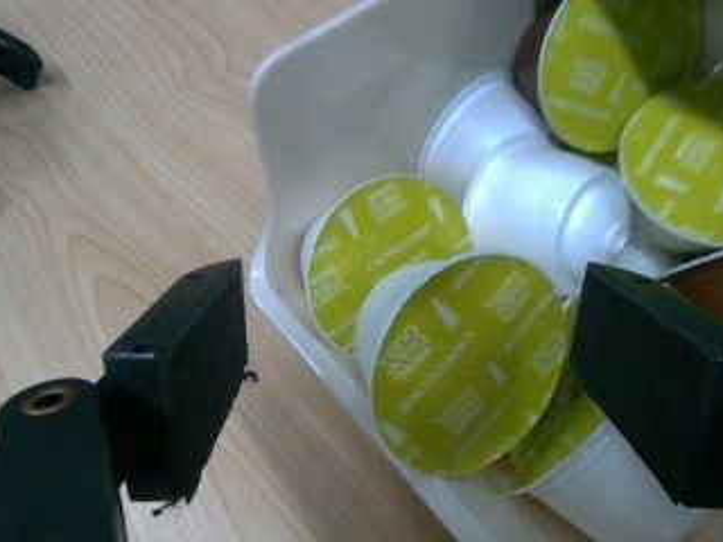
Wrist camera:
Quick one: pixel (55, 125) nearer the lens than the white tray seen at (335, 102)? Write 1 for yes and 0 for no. 0
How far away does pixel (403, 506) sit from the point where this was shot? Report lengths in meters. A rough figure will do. I'd estimate 0.16 m.
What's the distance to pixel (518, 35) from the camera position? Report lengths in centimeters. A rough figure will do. 16 cm or so.
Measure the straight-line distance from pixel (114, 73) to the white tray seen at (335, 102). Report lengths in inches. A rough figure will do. Roughly 9 in.
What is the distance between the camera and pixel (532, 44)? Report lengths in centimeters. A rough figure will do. About 15 cm.
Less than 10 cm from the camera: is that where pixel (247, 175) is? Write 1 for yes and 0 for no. 0
